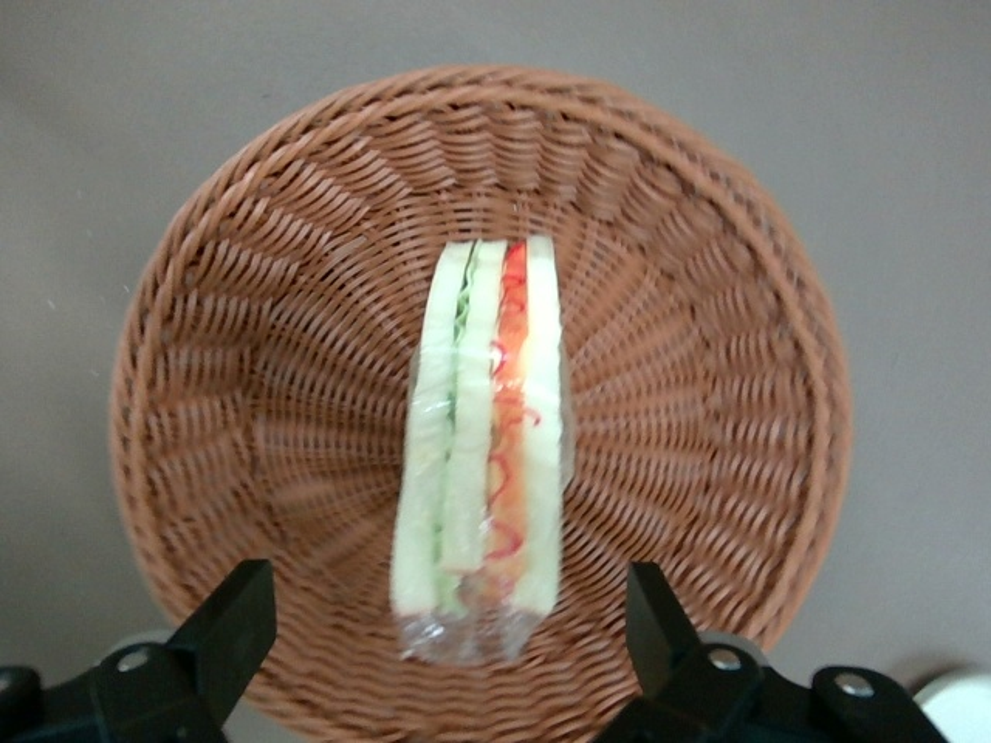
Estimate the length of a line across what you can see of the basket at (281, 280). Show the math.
True span ≈ 28.9 cm
Opposite edges: (112, 404), (850, 404)
Span in the image = 850 - 112 = 738 px
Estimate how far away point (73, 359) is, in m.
0.28
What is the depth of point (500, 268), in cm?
23.5
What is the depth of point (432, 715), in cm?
27.0
